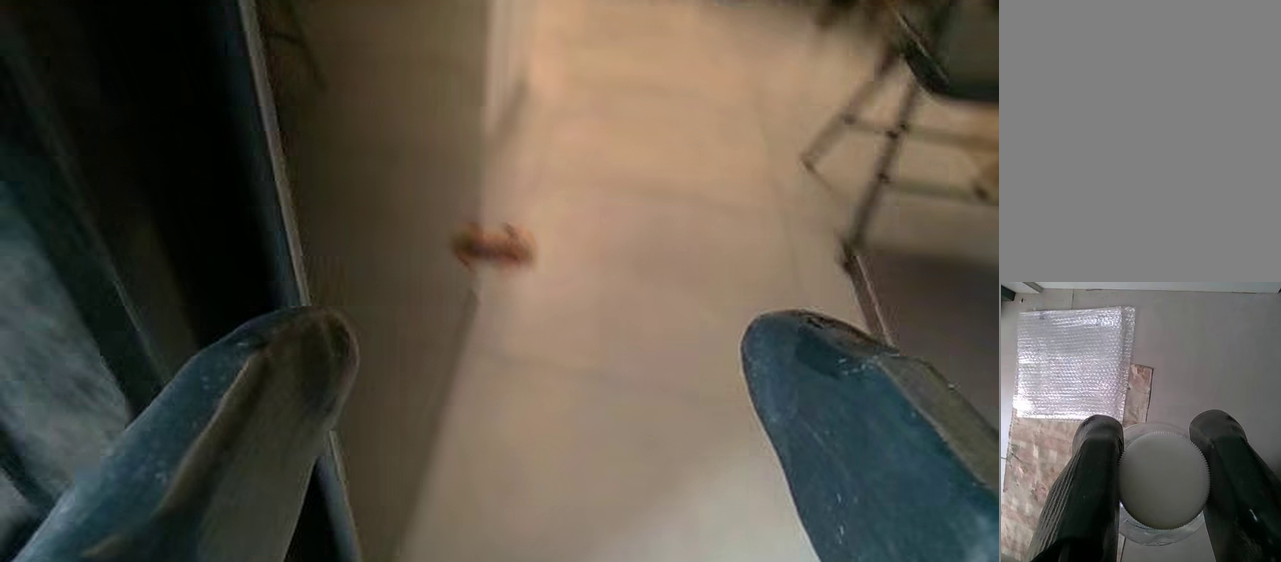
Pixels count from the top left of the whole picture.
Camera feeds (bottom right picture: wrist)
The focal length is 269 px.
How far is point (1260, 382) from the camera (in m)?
0.59
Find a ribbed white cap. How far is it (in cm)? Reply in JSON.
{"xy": [1163, 480], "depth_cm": 7.5}
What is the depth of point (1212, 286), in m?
0.58
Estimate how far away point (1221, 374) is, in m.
0.61
